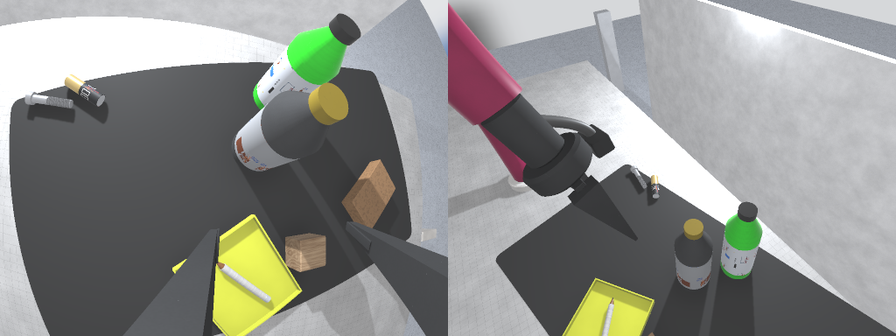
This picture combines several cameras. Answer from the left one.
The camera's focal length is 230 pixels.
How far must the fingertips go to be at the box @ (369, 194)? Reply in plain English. Measured at the fingertips, my distance to the box @ (369, 194) is 11.6 inches.
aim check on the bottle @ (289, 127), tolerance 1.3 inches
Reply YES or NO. NO
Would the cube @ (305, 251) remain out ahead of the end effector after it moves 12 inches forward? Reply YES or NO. NO
